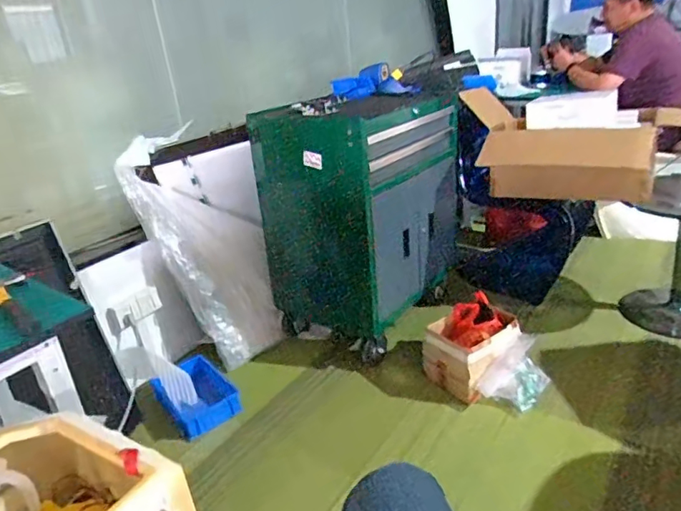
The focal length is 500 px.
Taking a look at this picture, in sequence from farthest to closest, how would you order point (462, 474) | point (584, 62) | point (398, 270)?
point (584, 62) → point (398, 270) → point (462, 474)

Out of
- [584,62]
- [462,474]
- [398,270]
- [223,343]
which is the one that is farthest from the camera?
[584,62]

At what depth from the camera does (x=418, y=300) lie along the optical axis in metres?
1.979

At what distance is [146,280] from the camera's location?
5.778 ft

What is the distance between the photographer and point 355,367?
1.789 metres

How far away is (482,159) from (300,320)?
1.050 m

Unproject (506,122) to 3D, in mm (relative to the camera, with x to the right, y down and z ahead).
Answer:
(674, -538, 2040)

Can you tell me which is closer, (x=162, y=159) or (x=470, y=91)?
(x=162, y=159)

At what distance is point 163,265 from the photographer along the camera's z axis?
1796 millimetres

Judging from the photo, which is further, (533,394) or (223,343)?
(223,343)

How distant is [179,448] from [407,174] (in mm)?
1202

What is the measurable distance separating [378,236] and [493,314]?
1.800ft

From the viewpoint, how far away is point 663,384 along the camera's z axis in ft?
5.209

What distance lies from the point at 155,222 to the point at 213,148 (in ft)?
1.182

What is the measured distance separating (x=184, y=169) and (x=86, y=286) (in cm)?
53.9

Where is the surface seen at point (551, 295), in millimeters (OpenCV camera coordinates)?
(849, 163, 2029)

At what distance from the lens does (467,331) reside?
159.5 centimetres

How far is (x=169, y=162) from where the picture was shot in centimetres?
181.0

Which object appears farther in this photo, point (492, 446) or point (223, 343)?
point (223, 343)

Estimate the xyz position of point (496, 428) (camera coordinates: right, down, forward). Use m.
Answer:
(0.471, 0.521, 1.517)

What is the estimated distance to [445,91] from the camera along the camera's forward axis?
1.792m

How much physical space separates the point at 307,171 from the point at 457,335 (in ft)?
2.322

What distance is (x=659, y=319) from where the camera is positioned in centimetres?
208.2
